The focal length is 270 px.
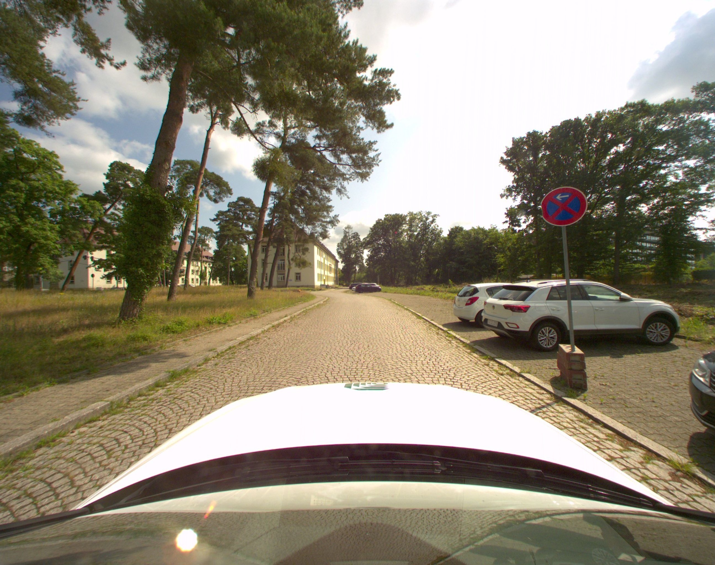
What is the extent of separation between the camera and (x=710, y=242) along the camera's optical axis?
3089cm

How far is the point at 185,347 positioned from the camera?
21.5ft

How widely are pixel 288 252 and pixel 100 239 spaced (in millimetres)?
29520

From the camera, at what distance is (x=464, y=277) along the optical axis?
78.2 metres

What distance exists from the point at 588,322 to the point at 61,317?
16849 millimetres

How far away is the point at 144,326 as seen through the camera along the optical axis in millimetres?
7814

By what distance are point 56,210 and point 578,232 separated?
233 ft

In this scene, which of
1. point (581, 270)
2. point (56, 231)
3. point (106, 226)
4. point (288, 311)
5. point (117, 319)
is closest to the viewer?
point (117, 319)

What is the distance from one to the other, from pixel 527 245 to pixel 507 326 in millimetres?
57828

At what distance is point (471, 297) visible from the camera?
9.19 metres

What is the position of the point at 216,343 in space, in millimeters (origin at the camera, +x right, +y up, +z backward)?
(-3793, -1610, -6946)

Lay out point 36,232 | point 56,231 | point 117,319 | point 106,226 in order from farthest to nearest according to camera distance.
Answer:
point 106,226
point 56,231
point 36,232
point 117,319

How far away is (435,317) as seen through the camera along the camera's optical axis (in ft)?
39.9

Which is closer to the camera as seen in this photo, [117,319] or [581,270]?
[117,319]

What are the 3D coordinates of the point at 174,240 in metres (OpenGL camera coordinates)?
(-6.13, 1.31, -8.73)

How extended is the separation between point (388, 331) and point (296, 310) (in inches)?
334

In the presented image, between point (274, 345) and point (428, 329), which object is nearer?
point (274, 345)

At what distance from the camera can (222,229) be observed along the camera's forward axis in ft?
176

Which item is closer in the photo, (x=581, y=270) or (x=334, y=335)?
(x=334, y=335)

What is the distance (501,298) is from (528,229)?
61555 millimetres

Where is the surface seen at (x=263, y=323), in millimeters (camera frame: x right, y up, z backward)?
(-3876, -1639, -10522)

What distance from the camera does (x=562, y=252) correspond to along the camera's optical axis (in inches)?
1764

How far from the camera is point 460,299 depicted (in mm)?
9641
